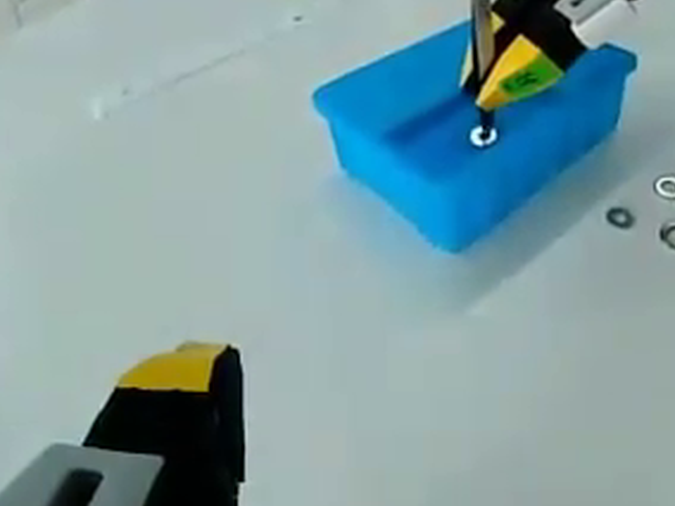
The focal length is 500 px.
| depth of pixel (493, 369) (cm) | 20 |
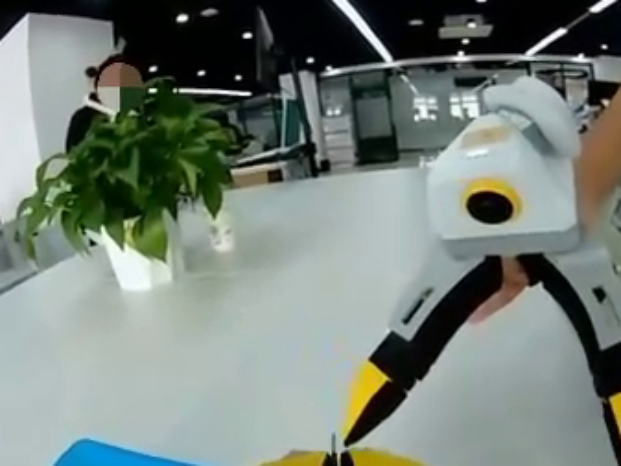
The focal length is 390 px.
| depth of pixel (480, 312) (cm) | 22 |
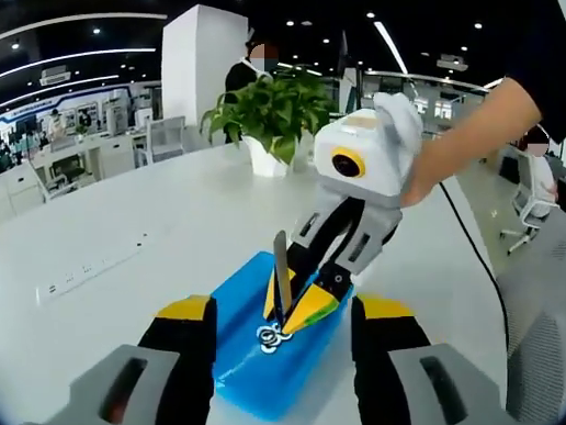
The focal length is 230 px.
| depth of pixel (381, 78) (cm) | 467 |
